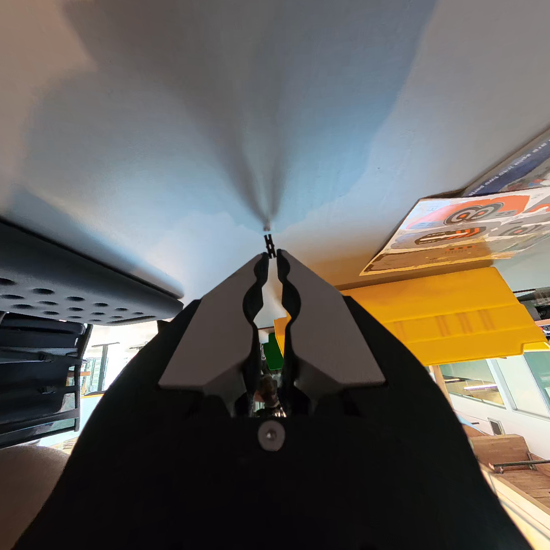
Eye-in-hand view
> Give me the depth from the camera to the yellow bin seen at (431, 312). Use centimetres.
27.5 cm
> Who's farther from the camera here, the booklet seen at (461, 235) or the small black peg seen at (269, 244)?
The booklet
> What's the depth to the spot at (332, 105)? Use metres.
0.082 m
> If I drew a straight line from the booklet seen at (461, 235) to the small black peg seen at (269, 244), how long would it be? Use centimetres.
15.8 cm
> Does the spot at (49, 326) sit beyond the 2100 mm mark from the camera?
Nope
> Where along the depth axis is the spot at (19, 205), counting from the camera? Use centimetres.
10.7 cm
